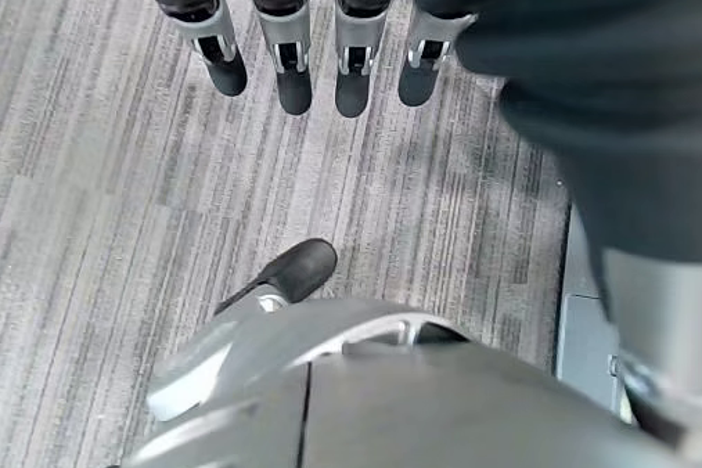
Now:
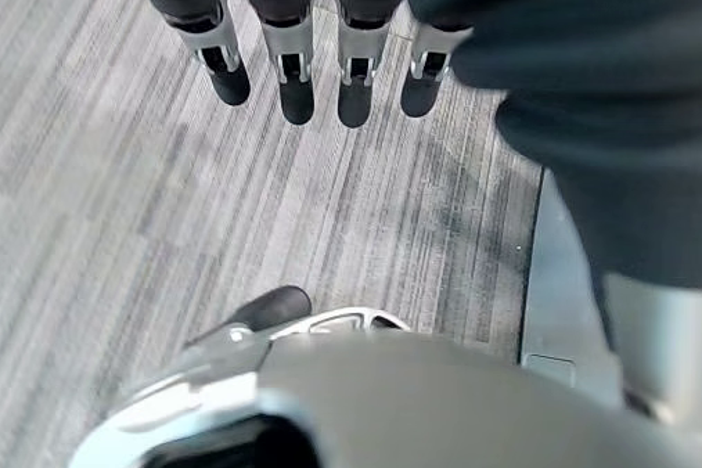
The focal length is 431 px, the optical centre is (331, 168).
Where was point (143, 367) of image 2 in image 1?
[180, 330]
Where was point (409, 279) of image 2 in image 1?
[440, 226]
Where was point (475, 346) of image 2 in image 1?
[512, 289]
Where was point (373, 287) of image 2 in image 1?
[402, 237]
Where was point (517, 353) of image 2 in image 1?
[557, 293]
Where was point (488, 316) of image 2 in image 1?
[525, 257]
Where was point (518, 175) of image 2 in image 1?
hidden
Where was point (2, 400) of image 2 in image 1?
[51, 371]
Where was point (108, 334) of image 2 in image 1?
[143, 302]
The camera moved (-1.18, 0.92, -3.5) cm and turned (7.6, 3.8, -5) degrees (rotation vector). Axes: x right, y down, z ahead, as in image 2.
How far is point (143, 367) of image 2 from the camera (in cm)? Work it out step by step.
Same point in image 1: (180, 330)
Lens distortion: small
With the camera's turn undone = (180, 330) rotated by (-7.6, -3.8, 5) degrees = (119, 388)
Shift in x = 119 - 143 = -24 px
Pixels from centre = 119 - 331 = -212 px
Depth = (focal length * move right - pixels from centre * move ahead) / shift = (431 * (-1.18) - (-212) * (-3.5)) / (-24) = (-508.58 - 742) / (-24) = -1250.58 / (-24) = 52.1 cm
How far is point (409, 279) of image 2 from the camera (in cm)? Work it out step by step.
Same point in image 1: (440, 226)
Lens distortion: small
With the camera's turn undone = (440, 226) rotated by (-7.6, -3.8, 5) degrees = (405, 293)
Shift in y = 293 - 279 = 14 px
Pixels from centre = 293 - 168 = 125 px
Depth = (focal length * move down - pixels from centre * move ahead) / shift = (431 * 0.92 - 125 * (-3.5)) / 14 = (396.52 - (-437.5)) / 14 = 834.02 / 14 = 59.6 cm
